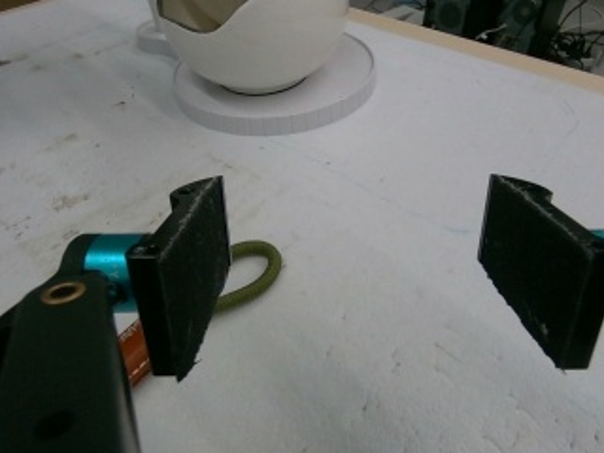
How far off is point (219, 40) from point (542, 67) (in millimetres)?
295

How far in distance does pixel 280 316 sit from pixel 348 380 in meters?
0.044

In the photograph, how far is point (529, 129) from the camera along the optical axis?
0.920 ft

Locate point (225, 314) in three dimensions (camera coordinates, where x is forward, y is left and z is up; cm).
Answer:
(19.7, 3.6, -4.2)

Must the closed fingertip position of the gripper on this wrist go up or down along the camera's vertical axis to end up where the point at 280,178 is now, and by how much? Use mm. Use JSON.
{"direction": "up", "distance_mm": 37}

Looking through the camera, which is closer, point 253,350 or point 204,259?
point 204,259

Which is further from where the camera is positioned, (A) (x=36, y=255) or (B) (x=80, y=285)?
(A) (x=36, y=255)

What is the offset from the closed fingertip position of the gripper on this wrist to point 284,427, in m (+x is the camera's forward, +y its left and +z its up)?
(0.048, 0.021, -0.072)

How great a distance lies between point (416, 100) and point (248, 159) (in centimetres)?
14.1

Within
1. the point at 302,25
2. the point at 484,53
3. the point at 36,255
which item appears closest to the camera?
the point at 36,255

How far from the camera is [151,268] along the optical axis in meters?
0.073

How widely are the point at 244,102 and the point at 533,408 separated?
257 mm

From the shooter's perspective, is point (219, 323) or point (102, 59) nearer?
point (219, 323)

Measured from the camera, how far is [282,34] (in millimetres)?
257

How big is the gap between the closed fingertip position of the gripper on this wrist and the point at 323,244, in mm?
111

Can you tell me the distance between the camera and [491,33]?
1.471 m

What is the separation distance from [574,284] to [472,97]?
11.04 inches

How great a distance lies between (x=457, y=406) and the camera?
0.523 feet

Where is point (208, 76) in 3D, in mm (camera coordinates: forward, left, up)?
(291, 65, 105)

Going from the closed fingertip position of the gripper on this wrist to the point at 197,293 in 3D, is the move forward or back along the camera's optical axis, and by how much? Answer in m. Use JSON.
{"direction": "back", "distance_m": 0.025}

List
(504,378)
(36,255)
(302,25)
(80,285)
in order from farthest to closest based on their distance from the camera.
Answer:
(302,25), (36,255), (504,378), (80,285)

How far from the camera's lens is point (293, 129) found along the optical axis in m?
0.293

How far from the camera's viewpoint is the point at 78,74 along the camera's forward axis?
0.384 meters

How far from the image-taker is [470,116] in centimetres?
29.6

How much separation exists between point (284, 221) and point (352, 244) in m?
0.042

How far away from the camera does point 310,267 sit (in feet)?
0.697

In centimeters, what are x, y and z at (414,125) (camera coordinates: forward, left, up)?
(29.2, -8.1, 7.3)
